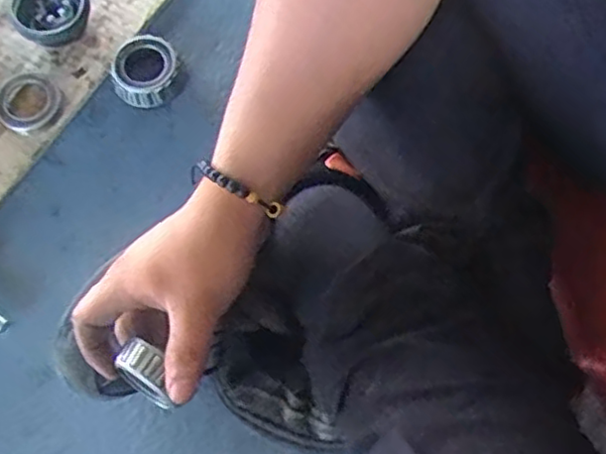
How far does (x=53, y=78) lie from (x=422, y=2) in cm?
40.2

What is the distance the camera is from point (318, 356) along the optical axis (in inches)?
16.71

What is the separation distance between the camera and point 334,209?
18.76 inches

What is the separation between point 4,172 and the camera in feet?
2.071

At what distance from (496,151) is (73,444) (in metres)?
0.409

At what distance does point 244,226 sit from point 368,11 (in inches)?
5.65

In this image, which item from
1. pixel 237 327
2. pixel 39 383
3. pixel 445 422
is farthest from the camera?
pixel 39 383

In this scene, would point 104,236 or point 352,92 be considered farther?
point 104,236

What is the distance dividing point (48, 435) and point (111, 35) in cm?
37.8

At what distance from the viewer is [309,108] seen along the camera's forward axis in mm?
399

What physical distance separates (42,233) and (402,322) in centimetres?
36.6

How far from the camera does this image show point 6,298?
23.19 inches

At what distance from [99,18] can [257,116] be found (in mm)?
352

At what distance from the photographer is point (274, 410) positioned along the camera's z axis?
507 mm

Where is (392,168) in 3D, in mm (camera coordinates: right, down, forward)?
(62, -41, 471)

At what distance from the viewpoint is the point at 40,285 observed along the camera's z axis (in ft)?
1.985

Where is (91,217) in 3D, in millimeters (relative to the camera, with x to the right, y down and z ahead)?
(-195, -9, 633)

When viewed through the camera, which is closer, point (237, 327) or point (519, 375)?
point (519, 375)

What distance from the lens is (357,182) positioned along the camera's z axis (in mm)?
485

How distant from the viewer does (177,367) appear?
1.307 ft

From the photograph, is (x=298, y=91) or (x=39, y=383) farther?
(x=39, y=383)

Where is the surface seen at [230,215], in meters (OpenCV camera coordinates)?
(-0.042, -0.007, 0.400)

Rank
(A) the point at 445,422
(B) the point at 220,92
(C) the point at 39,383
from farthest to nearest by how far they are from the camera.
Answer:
(B) the point at 220,92 → (C) the point at 39,383 → (A) the point at 445,422
